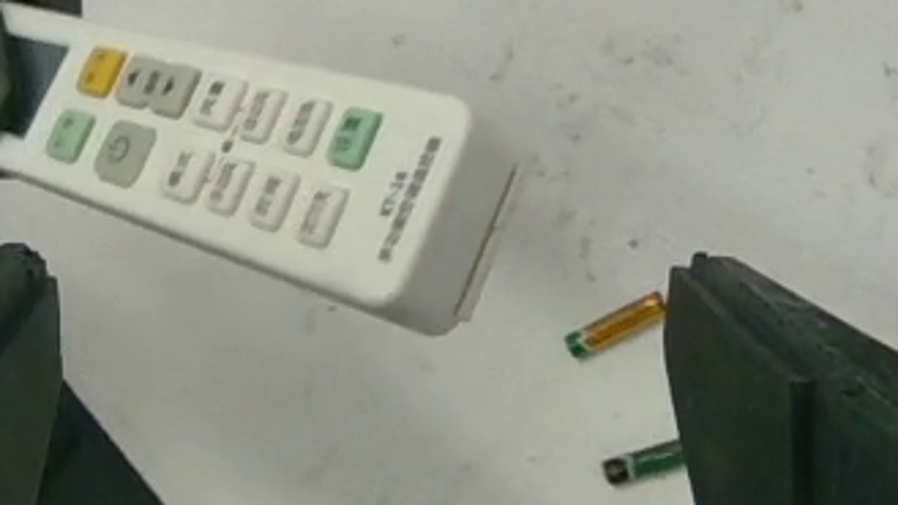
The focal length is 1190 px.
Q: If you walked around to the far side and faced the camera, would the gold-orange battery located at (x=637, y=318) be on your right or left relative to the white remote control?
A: Left.
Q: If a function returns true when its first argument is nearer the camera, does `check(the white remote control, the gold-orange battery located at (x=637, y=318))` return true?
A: Yes.
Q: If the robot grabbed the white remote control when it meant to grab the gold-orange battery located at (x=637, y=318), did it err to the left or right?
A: Left.
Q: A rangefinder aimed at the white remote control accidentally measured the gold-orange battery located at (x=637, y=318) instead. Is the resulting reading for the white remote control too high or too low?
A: Too high.
